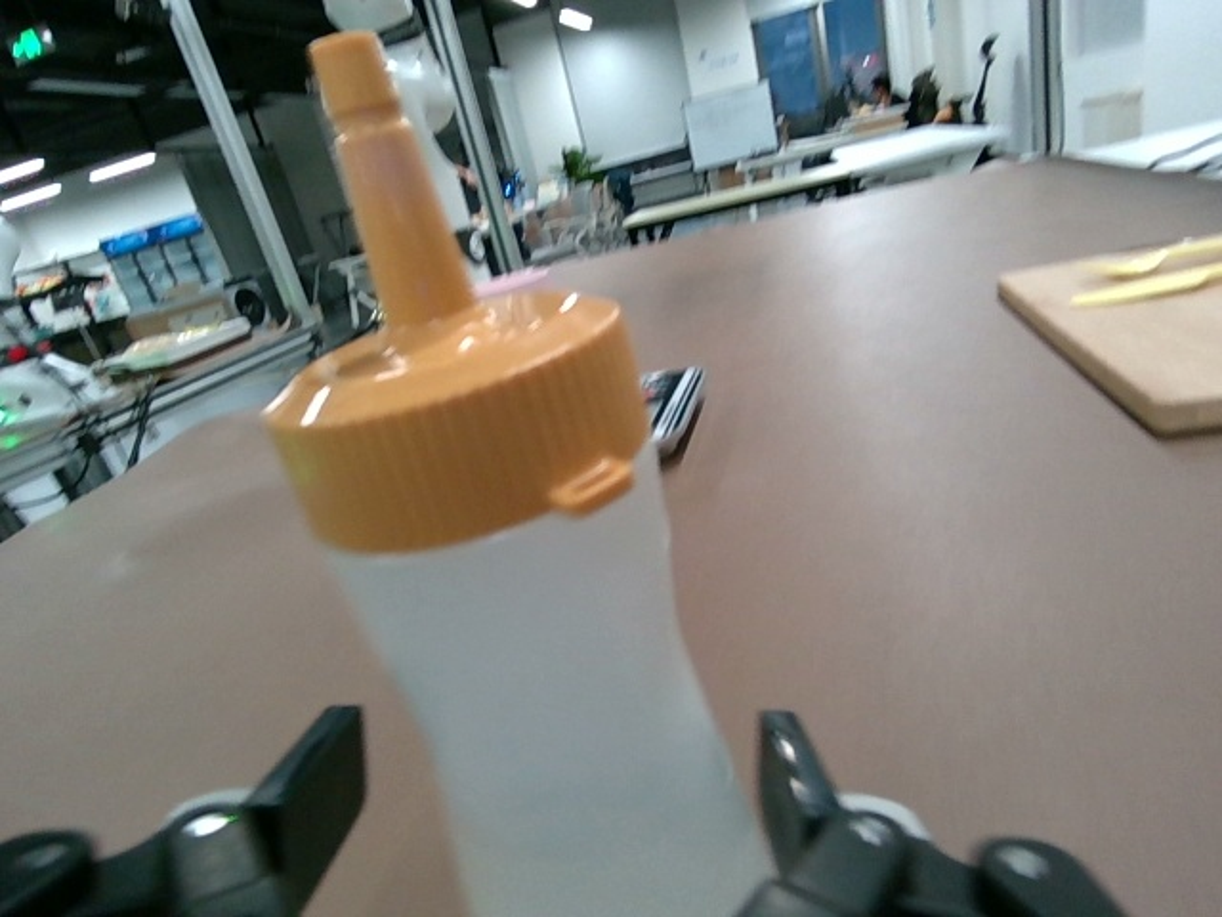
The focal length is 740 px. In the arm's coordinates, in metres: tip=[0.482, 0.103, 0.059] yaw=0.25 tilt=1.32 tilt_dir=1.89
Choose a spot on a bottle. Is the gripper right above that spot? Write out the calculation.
Bottle: at (468, 457)
Spot straight below the gripper: below the image
Offset right in the image ≈ 0.015 m
Offset up in the image ≈ -0.050 m (measured in the arm's xy plane; from this camera angle, the point appears above the landing spot)
Image right, in the arm's axes = (cos(yaw), sin(yaw)) = (cos(0.25), sin(0.25)) = (0.969, 0.247)
Image up, in the arm's axes = (-sin(yaw), cos(yaw)) = (-0.247, 0.969)
Move = offset right × image right + offset up × image up = 0.015 × (0.969, 0.247) + (-0.050) × (-0.247, 0.969) = (0.027, -0.045) m
Target = tip + move = (0.482, 0.103) + (0.027, -0.045) = (0.509, 0.058) m
Length of the move = √(0.027² + (-0.045)²) = 0.052 m
Lined up (within 0.02 m)? 0.052 ≥ 0.02, so no
